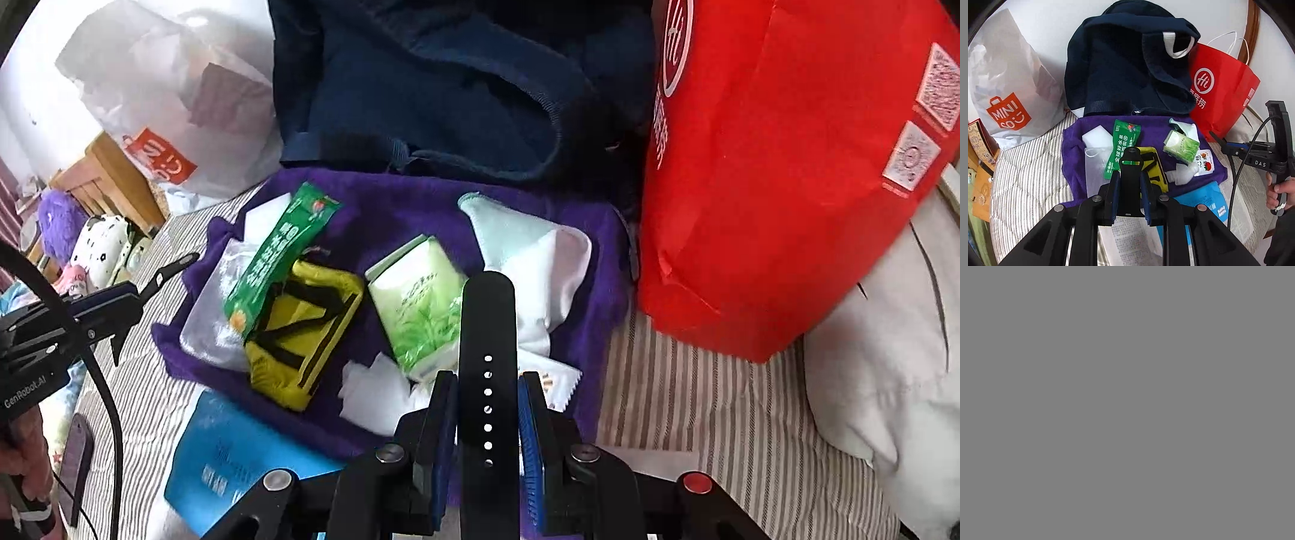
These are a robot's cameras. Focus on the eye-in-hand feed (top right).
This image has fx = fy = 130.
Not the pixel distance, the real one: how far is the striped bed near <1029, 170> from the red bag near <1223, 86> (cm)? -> 52.0
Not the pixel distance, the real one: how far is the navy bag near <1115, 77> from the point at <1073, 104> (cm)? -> 13.5
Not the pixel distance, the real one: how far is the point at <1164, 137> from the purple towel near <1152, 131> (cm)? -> 3.9
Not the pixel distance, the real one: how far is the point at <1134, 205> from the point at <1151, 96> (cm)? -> 32.2
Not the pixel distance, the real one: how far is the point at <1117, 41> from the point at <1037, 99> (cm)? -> 22.6
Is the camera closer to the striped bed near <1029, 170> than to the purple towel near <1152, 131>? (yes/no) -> Yes
